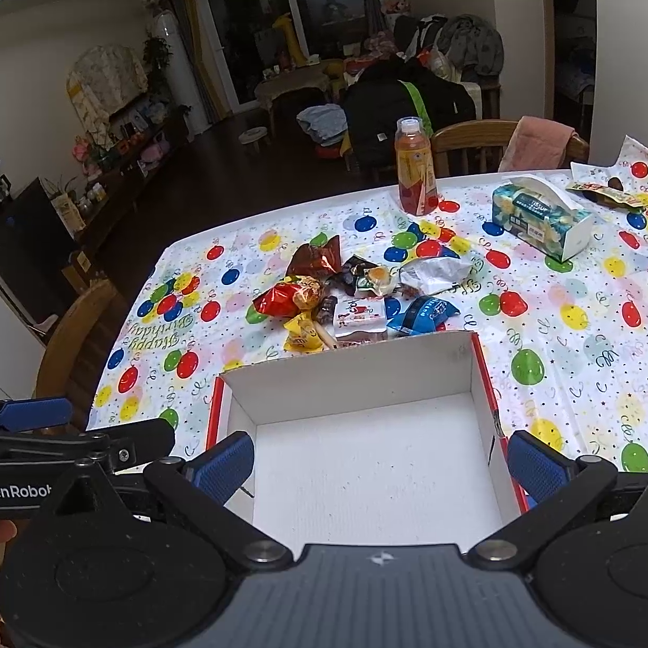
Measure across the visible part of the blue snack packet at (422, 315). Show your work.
Actual span ≈ 7.7 cm
Endpoints: (399, 333), (445, 300)
Span in pixels = √((445 - 399)² + (333 - 300)²) = 57 px
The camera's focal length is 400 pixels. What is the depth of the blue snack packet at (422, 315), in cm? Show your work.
Depth = focal length · actual span / span in pixels = 400 · 7.7 / 57 = 54.0 cm
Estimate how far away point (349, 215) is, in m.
0.753
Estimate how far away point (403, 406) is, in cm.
46.4
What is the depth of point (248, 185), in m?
2.540
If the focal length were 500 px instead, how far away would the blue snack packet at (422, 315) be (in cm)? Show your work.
Depth = focal length · actual span / span in pixels = 500 · 7.7 / 57 = 67.5 cm
